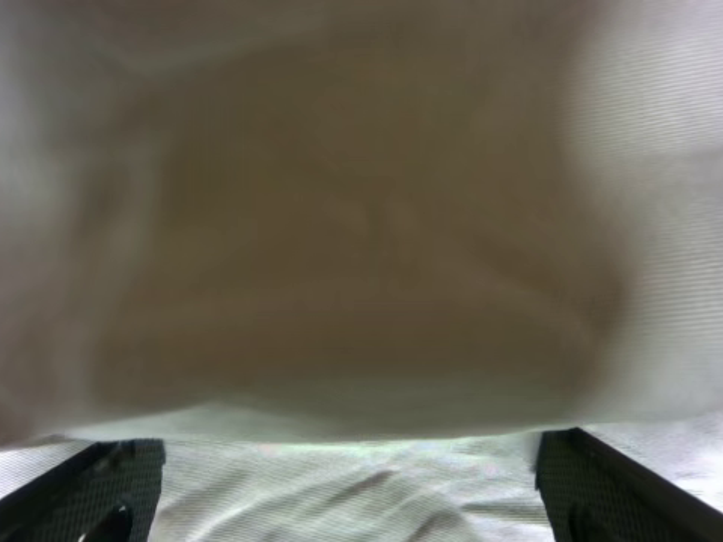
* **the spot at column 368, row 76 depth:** 0.072 metres
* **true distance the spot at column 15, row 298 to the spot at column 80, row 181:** 0.026 metres
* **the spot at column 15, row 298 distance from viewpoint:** 0.084 metres
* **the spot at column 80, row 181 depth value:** 0.076 metres
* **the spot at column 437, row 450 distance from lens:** 0.105 metres
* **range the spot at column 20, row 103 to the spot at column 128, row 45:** 0.019 metres
